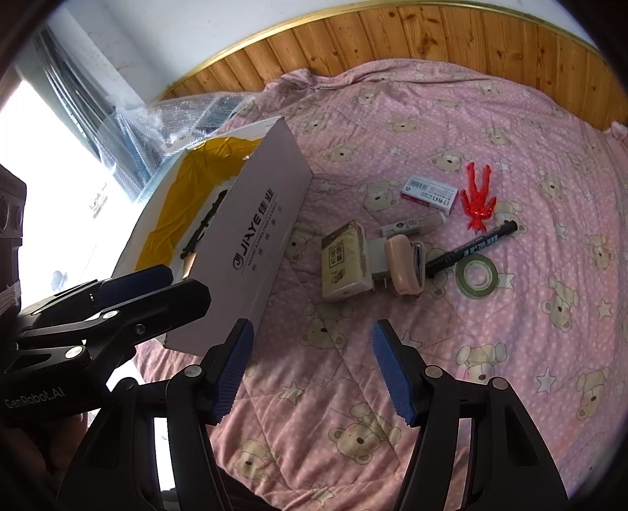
true distance the surface at (137, 141) to the tissue pack at (343, 261) = 108.7 cm
farther from lens, the tape roll at (476, 276) or the surface at (402, 348) = The tape roll at (476, 276)
viewer distance to the surface at (160, 225) = 35.8 cm
closest to lens, the surface at (133, 106) or the stapler at (402, 267) = The stapler at (402, 267)
nearest to cam (the surface at (301, 55)|the thin marker at (471, 247)) = The thin marker at (471, 247)
deeper object, the surface at (421, 327) vs the surface at (137, 141) = The surface at (137, 141)
larger camera distance the tissue pack at (343, 261) or the surface at (204, 306) = The tissue pack at (343, 261)
straight-line distance the surface at (204, 306) to the stapler at (402, 267) = 18.4 cm
